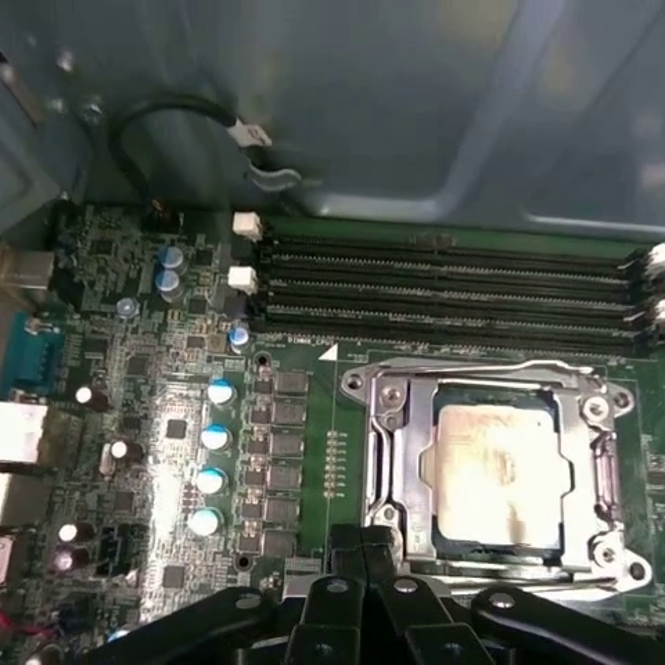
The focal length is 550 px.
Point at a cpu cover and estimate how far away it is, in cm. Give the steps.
Pixel: (606, 459)
Edge pixels: (366, 480), (618, 480)
Span in the image = 618 - 366 = 252 px
Physical span ≈ 8.3 cm
Distance = focal length × physical span / span in the image = 550 × 8.3 / 252 = 18.1 cm
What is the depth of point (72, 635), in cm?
16.0
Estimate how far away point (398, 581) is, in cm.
11.8
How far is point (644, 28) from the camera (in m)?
0.122
